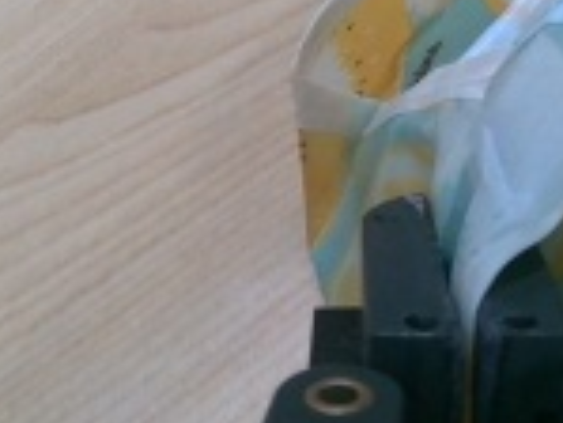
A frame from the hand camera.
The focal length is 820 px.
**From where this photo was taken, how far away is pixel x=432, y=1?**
14.6 cm

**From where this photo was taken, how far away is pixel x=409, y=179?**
11.5 cm

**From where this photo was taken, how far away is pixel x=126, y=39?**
16.7 cm

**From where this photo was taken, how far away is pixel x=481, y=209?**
9.2 cm

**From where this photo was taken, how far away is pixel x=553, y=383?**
7.6 cm

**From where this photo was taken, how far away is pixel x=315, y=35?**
14.7 cm

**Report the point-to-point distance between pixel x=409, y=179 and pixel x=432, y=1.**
4.7 cm

